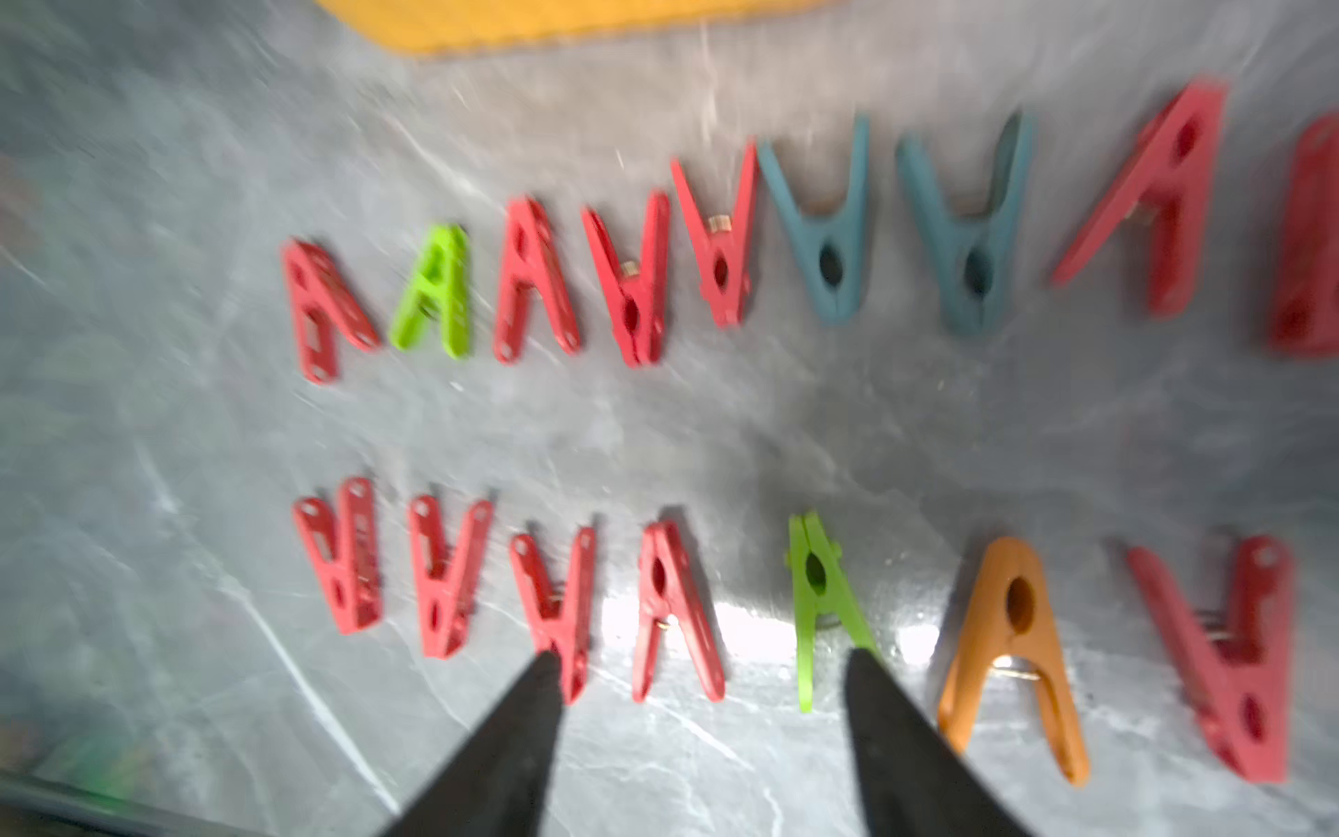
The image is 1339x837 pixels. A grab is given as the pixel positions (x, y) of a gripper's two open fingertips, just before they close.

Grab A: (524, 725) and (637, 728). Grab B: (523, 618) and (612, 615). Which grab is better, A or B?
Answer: B

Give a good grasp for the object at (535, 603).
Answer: [[513, 612], [623, 608]]

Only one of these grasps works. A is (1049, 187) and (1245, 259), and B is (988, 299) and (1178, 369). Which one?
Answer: A

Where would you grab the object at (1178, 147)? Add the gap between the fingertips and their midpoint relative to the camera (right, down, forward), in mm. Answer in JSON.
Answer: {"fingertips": [[1061, 172], [1249, 241]], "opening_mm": 49, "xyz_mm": [128, -52, 129]}

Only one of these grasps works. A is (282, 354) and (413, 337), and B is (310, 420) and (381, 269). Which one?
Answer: B

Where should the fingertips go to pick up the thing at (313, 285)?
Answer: [[289, 333], [371, 278]]

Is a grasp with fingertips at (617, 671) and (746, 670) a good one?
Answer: Yes

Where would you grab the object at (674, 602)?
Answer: [[619, 602], [734, 614]]

